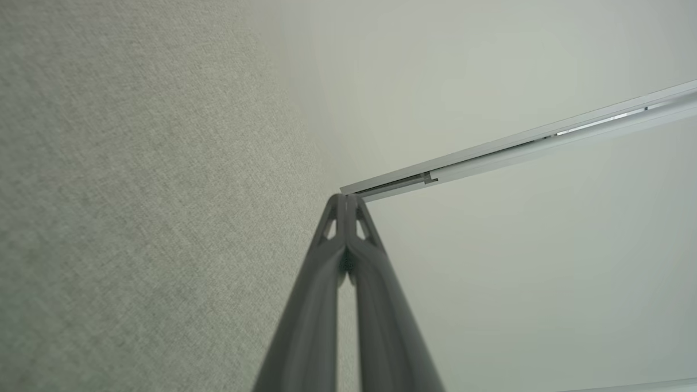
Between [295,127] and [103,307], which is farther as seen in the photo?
[295,127]

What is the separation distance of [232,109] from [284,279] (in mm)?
151

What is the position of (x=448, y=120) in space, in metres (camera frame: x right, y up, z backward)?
(0.235, 0.177, -0.650)

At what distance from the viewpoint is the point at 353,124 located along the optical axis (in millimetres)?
685

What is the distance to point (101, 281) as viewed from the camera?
12.5 cm

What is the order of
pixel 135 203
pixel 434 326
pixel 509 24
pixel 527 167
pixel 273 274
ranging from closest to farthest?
pixel 135 203 → pixel 273 274 → pixel 509 24 → pixel 527 167 → pixel 434 326

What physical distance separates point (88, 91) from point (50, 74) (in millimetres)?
16

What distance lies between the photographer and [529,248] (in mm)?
717

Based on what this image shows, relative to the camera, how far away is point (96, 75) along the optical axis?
143 mm

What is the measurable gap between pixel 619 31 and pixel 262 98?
0.701m

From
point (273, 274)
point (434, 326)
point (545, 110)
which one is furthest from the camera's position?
point (434, 326)

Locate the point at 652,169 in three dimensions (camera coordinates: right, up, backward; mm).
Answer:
(699, 61, -603)

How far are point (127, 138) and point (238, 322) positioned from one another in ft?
0.421

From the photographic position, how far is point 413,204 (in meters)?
0.779

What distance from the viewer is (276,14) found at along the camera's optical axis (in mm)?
588

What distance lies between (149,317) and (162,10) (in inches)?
8.22

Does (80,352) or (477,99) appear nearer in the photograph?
(80,352)

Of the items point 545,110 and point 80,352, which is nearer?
point 80,352

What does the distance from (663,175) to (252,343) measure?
893 mm

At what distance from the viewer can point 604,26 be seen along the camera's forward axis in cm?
50.8

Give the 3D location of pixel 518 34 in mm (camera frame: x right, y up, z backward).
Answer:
(345, 328, -540)

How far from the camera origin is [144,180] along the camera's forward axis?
6.04 inches

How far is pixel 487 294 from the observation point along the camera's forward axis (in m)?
0.796
